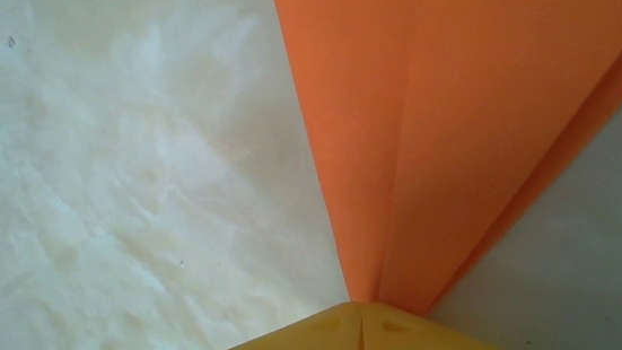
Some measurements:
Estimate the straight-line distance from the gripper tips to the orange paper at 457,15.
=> The distance separating the orange paper at 457,15 from the fingertips is 64 mm.
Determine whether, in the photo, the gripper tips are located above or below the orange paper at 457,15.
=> In the photo, the gripper tips are below the orange paper at 457,15.
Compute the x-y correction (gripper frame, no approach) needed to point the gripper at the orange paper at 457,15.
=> The in-plane displacement from the gripper axis to the orange paper at 457,15 amounts to 15 mm right and 62 mm up.
